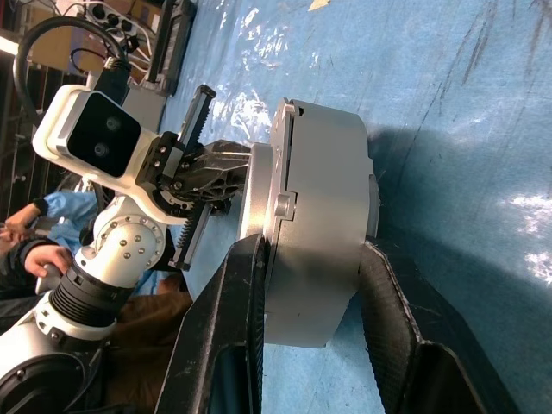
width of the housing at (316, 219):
31mm
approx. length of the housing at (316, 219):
77mm
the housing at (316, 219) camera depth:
90mm
